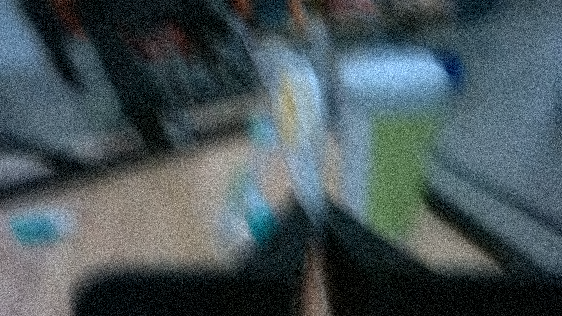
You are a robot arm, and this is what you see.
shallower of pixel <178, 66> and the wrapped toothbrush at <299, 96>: wrapped toothbrush at <299, 96>
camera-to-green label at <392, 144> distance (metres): 0.28
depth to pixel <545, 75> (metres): 2.72
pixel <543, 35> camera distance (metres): 3.49
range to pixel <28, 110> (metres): 3.28
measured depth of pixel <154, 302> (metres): 0.04
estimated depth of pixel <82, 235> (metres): 0.44
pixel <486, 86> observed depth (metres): 2.70
